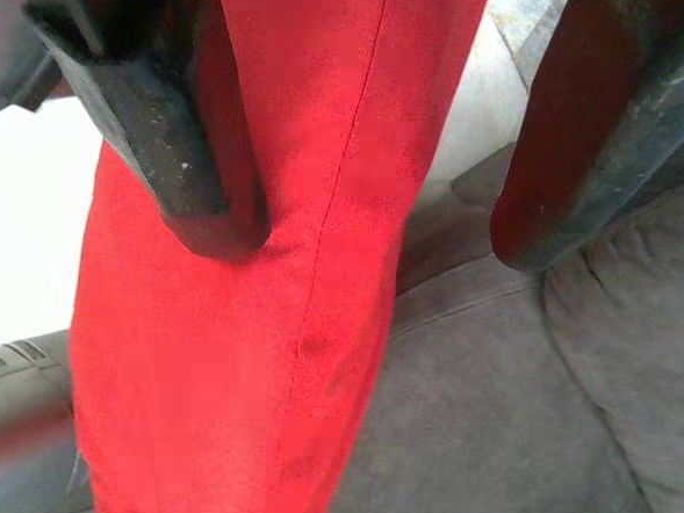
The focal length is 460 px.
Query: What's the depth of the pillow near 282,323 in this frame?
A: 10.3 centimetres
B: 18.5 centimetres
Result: A: 10.3 centimetres
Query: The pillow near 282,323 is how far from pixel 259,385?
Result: 1.6 centimetres
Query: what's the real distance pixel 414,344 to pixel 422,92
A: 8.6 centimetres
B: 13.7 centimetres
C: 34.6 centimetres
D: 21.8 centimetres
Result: C: 34.6 centimetres
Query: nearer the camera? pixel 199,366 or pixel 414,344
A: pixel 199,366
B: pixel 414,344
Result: A: pixel 199,366
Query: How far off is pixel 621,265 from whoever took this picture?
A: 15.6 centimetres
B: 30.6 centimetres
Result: B: 30.6 centimetres
